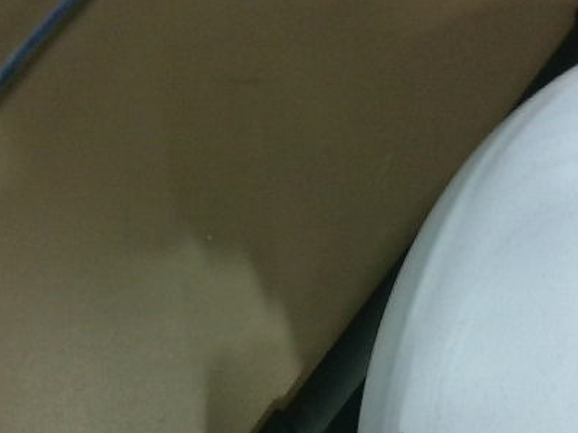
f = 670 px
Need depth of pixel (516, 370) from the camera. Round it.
18cm

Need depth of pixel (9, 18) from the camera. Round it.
16cm

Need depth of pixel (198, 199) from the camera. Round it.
19cm

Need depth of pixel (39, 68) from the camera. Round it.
16cm

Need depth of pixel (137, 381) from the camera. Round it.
20cm

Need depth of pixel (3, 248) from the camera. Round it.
18cm

